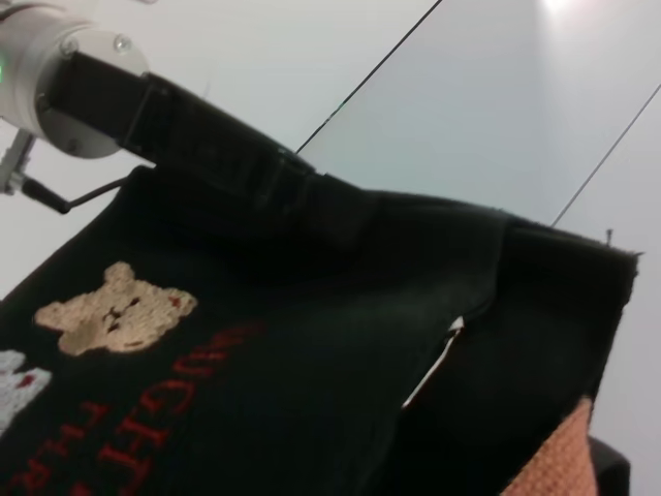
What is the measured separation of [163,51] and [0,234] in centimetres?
28.2

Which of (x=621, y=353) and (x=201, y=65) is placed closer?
(x=621, y=353)

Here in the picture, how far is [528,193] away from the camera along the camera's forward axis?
2.358 ft

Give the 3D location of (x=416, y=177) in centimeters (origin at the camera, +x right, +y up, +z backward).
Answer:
(10.1, 9.2, -79.7)

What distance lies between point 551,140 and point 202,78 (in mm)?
434

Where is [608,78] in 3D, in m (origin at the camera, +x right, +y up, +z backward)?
(0.330, 0.209, -0.769)

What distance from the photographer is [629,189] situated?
673 mm

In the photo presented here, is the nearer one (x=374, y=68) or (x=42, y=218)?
(x=42, y=218)

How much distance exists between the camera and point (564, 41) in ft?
2.72

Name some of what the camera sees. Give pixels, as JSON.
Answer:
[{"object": "pale slit", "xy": [433, 366]}]

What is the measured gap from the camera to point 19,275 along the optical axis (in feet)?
2.44

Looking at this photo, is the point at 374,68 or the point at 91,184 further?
the point at 374,68

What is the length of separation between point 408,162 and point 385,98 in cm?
13.4

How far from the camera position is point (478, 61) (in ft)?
2.85

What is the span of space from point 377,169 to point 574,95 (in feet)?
0.85

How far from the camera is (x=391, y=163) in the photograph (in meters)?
0.83

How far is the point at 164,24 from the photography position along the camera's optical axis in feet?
2.43

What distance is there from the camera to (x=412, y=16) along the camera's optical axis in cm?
95.1
